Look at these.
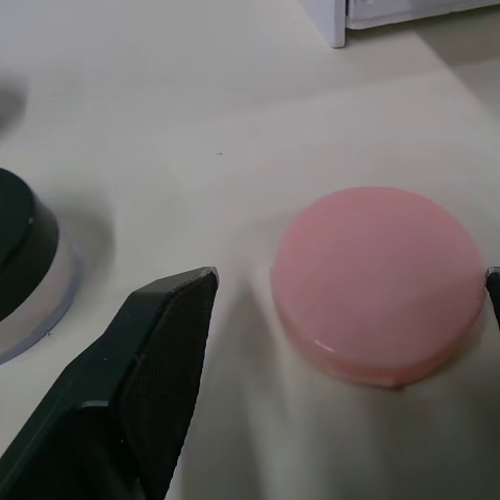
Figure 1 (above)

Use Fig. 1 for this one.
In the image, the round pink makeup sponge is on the right.
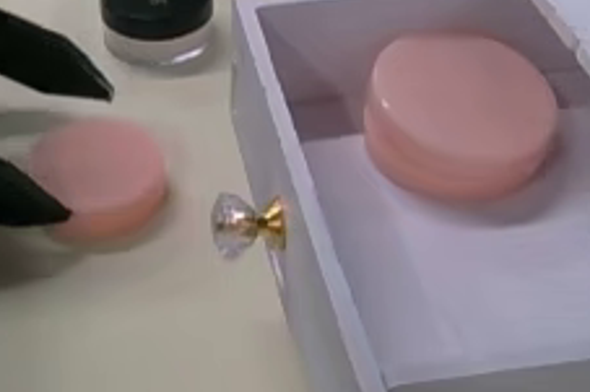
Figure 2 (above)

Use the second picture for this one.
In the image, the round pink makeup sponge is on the left.
